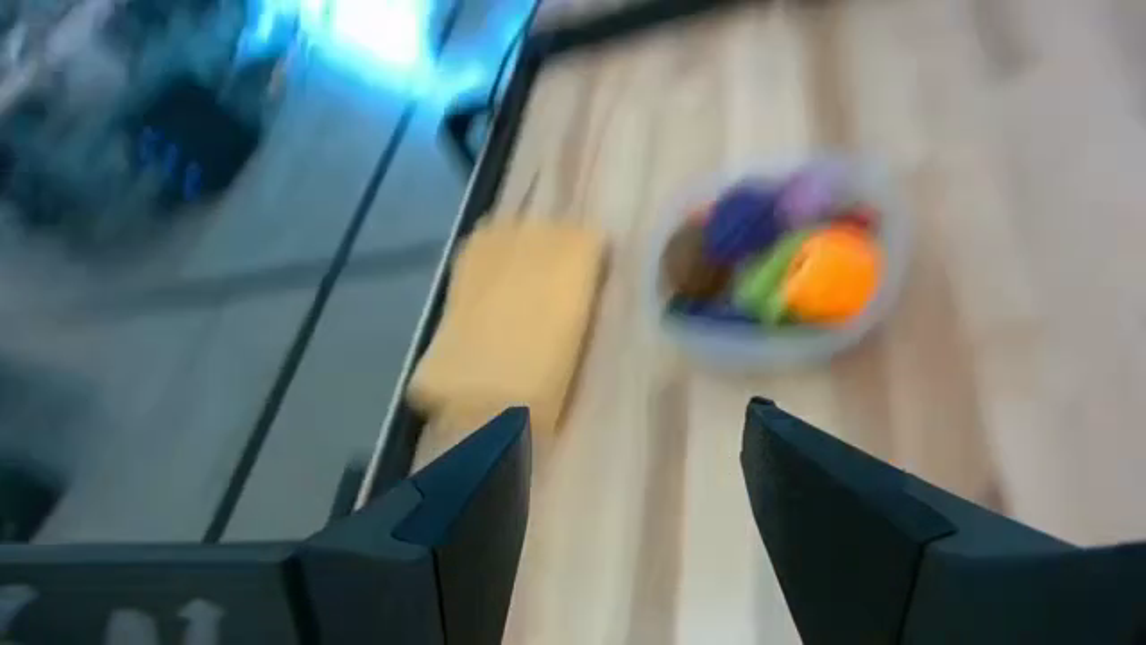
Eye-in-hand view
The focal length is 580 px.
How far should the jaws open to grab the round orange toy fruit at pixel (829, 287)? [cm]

~4.9 cm

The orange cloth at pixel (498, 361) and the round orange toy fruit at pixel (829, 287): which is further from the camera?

the orange cloth

